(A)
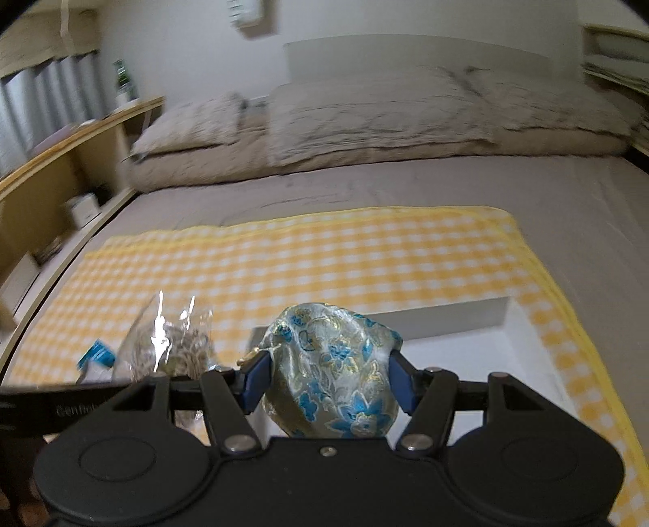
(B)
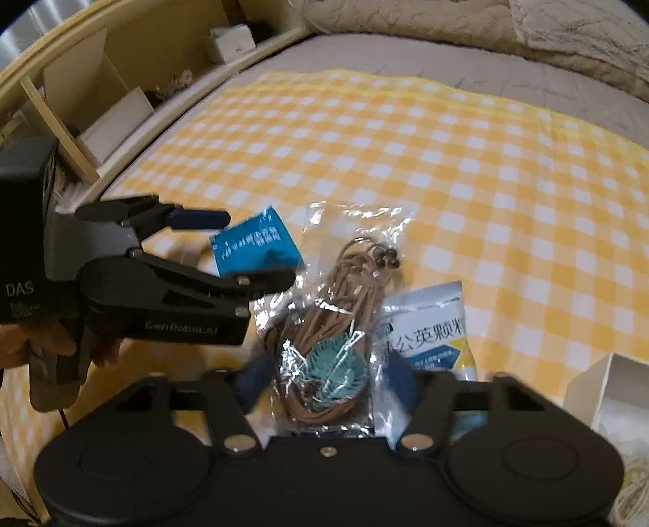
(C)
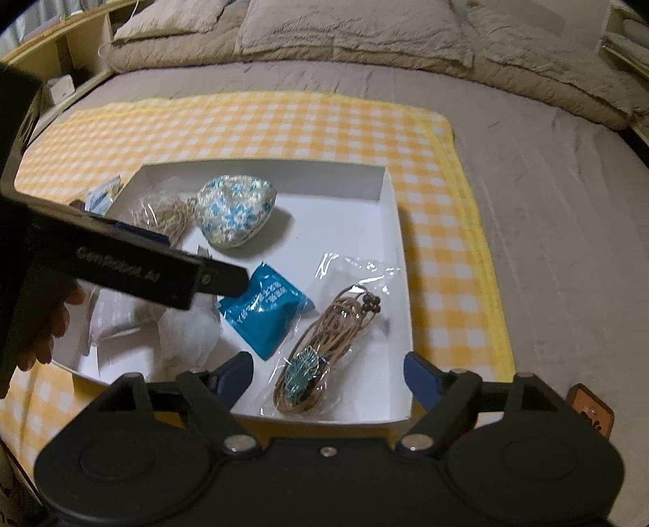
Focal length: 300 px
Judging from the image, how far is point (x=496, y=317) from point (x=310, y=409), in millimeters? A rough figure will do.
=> 207
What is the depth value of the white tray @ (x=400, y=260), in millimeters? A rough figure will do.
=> 255
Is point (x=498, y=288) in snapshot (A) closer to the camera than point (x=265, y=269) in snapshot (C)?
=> no
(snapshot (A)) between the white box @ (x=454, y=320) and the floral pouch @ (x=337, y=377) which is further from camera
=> white box
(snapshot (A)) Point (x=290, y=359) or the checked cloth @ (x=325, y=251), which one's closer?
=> point (x=290, y=359)
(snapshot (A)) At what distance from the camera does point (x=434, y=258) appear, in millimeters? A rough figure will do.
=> 482
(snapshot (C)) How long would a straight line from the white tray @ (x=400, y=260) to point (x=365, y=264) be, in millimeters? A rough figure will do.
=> 57
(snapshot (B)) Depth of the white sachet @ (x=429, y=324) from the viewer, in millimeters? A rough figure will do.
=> 169
